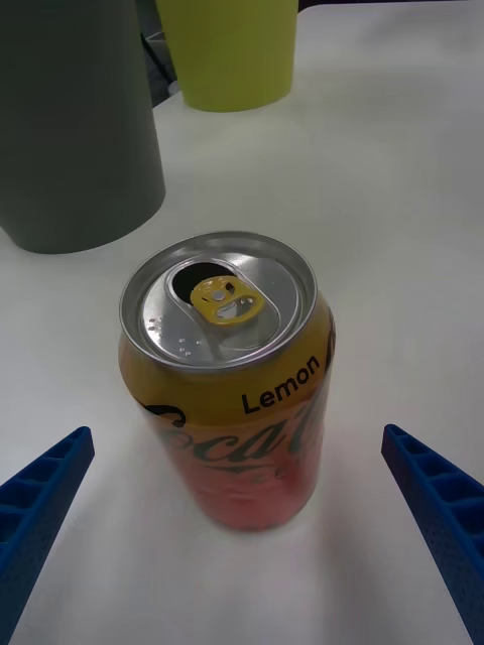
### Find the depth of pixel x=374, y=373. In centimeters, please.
23.7 cm

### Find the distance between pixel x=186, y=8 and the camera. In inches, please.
17.2 in

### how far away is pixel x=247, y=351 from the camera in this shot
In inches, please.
3.9 in

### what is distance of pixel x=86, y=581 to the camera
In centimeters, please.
17.8 cm

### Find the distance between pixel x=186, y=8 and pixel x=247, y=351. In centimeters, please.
49.6 cm

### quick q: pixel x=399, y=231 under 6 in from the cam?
No

